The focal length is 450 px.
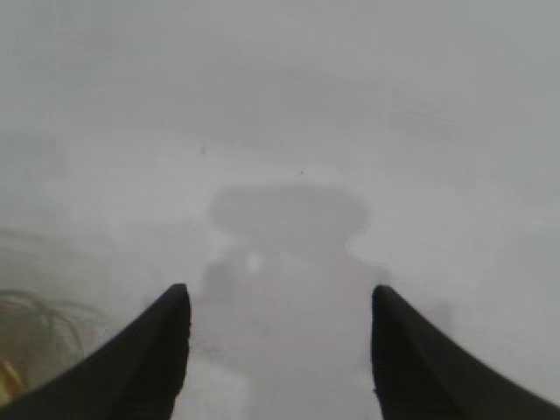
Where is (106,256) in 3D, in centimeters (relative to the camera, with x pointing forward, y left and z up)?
(26.7, 10.4, -3.3)

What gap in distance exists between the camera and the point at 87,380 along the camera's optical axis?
0.249ft

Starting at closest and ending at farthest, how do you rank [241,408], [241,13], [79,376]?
[79,376]
[241,408]
[241,13]

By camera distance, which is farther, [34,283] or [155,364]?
[34,283]

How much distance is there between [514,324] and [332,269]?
0.354 feet

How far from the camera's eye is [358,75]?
0.28m

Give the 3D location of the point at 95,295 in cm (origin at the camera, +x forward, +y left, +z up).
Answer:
(26.4, 10.9, -5.5)

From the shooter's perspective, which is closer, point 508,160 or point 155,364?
point 155,364

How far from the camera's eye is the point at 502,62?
0.936 feet

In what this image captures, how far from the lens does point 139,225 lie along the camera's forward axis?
27.0cm

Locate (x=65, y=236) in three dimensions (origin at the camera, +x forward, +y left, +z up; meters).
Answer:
(0.269, 0.129, -0.022)

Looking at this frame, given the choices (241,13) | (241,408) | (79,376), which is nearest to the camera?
(79,376)

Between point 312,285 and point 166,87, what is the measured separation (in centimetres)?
15.3

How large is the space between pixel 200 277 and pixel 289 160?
0.290 feet

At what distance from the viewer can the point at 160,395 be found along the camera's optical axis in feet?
0.31

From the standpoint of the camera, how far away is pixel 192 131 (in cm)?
27.9

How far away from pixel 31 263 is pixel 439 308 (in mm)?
241

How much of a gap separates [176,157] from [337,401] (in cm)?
17.1

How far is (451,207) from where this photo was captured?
27.1 cm

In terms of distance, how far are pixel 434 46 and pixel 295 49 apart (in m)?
0.09

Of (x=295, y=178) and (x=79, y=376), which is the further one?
(x=295, y=178)

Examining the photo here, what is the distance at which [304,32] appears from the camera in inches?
11.39

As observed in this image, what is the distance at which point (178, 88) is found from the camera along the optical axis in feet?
0.93
